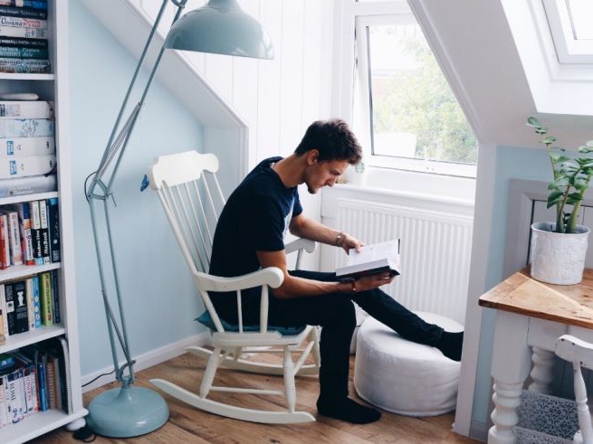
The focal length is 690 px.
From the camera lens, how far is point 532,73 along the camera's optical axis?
7.18 feet

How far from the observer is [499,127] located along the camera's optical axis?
2358 mm

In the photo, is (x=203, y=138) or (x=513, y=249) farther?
(x=203, y=138)

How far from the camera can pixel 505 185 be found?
8.06ft

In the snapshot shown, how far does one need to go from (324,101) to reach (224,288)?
58.8 inches

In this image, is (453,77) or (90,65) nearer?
(453,77)

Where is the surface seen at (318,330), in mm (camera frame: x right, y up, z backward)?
(107, -533, -3378)

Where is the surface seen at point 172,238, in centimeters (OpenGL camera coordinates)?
(-57, -7, -318)

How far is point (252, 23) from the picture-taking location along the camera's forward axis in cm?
213

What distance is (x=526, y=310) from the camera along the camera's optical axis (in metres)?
1.88

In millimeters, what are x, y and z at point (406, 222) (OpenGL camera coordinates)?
(534, 0, -3349)

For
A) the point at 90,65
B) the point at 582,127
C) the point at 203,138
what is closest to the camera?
the point at 582,127

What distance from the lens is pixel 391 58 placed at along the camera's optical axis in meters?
3.58

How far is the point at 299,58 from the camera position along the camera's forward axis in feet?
11.1

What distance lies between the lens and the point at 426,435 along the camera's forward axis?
2.62 m

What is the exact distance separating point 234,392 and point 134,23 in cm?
152

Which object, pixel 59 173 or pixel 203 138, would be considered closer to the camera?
pixel 59 173

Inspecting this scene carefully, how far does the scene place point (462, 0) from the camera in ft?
6.36

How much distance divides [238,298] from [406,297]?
1201mm

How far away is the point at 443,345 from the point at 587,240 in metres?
0.85

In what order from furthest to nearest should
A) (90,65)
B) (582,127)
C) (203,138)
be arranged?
(203,138) → (90,65) → (582,127)

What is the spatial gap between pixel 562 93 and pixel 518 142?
21 centimetres

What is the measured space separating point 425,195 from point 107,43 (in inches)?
62.8
